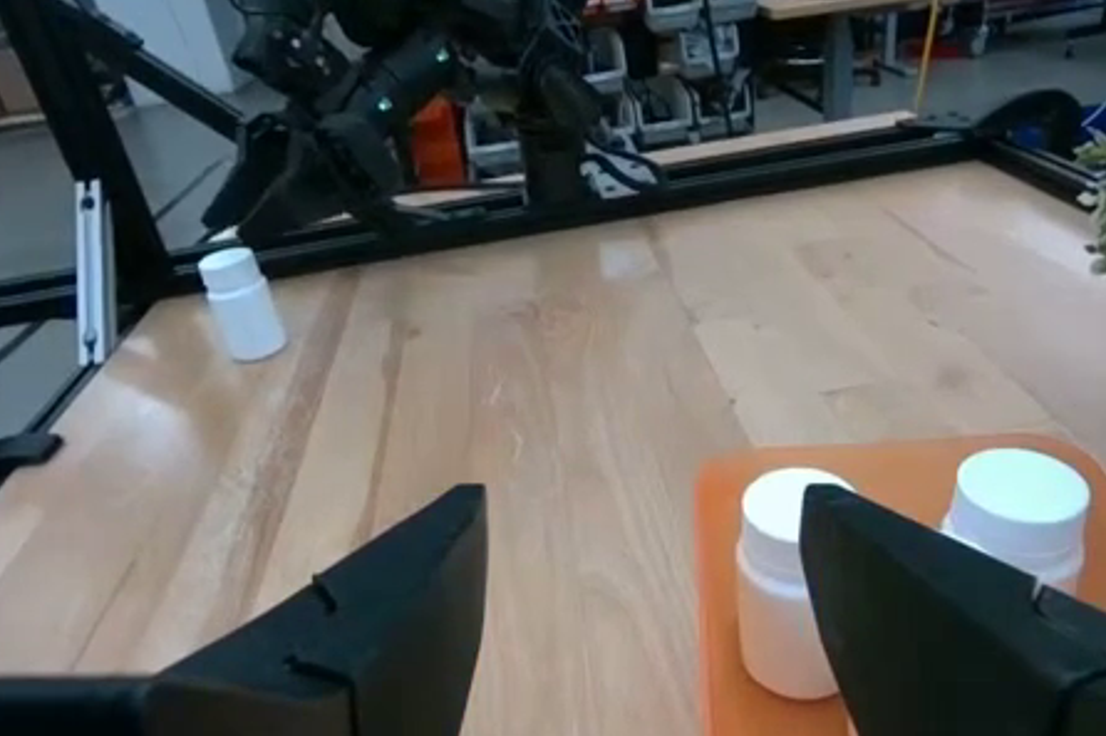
To move the bottle at (x=231, y=276) away from the middle of the image, do I slide it right or left? left
In image coordinates where y increases downward, which object has the bigger y value: the bottle at (x=231, y=276) or the cap at (x=1020, y=499)? the cap
Turn this picture upside down. Is the bottle at (x=231, y=276) then on the right or left of the cap at (x=1020, y=499)? right
